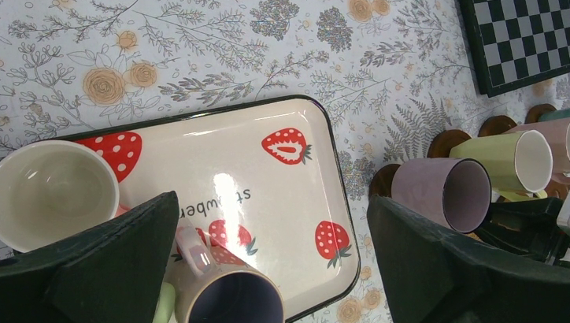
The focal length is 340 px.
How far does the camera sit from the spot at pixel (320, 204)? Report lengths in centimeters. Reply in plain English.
I'd estimate 44.3 centimetres.
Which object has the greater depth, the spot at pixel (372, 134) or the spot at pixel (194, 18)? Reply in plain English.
That's the spot at pixel (372, 134).
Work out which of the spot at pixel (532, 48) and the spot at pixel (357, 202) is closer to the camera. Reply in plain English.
Pretty sure it's the spot at pixel (357, 202).
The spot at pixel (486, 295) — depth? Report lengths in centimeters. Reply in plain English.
6.9 centimetres from the camera.
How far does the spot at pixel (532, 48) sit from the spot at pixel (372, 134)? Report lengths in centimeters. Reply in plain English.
Looks like 39.5 centimetres.
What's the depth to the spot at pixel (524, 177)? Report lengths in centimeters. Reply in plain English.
The spot at pixel (524, 177) sits about 44.4 centimetres away.
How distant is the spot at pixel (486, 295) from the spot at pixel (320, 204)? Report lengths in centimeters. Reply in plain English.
Somewhere around 37.5 centimetres.
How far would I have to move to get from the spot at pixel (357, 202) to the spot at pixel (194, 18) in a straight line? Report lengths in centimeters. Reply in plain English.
Close to 31.3 centimetres.
